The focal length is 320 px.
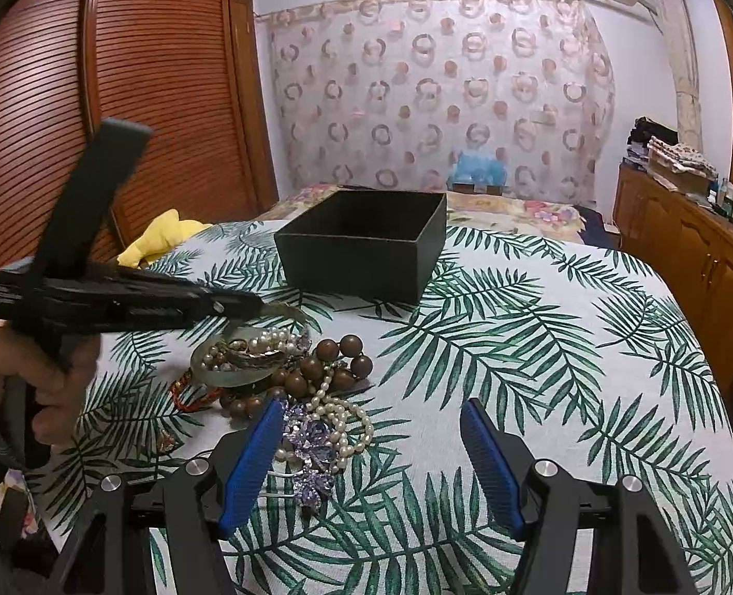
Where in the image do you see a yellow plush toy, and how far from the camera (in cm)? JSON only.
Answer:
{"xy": [161, 237], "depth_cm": 66.6}

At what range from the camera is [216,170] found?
116.4 centimetres

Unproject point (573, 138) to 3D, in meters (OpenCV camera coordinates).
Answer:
(1.278, -1.032, 1.510)

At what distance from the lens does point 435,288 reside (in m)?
0.274

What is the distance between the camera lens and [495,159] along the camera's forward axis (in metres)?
1.818

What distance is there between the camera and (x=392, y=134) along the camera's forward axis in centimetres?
194.8

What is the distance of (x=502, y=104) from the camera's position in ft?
5.293

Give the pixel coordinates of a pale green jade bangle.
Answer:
(228, 376)

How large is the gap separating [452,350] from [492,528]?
0.122m

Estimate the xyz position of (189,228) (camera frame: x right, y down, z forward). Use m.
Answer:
(-0.464, -0.190, 0.734)

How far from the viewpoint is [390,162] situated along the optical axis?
81.29 inches

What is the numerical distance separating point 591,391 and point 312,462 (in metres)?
0.176

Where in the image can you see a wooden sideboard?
(709, 265)

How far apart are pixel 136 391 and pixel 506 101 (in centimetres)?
219.0

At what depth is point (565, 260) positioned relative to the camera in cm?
29.6

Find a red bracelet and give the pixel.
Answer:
(187, 394)

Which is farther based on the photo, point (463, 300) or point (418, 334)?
point (463, 300)

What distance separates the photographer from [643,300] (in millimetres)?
226

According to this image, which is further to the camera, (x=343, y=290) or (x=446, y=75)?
(x=446, y=75)

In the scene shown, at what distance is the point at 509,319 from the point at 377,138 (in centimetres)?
208.9

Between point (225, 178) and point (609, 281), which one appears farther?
point (225, 178)
